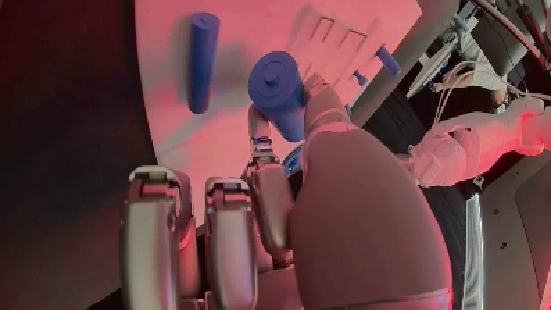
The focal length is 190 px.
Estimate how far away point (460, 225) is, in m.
1.882
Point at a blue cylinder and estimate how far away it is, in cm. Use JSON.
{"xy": [204, 27], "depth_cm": 7.2}
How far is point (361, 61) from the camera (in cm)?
24.4
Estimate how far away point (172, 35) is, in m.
0.075
